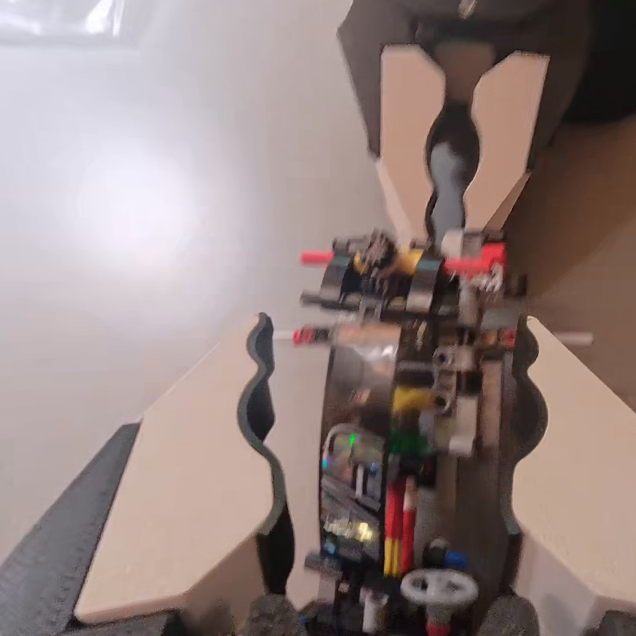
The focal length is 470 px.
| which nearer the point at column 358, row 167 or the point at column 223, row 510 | The point at column 223, row 510. |
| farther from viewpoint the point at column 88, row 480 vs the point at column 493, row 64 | The point at column 493, row 64. |
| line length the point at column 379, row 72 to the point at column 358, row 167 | 9.8 centimetres. |
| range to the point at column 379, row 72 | 19.1 centimetres. |
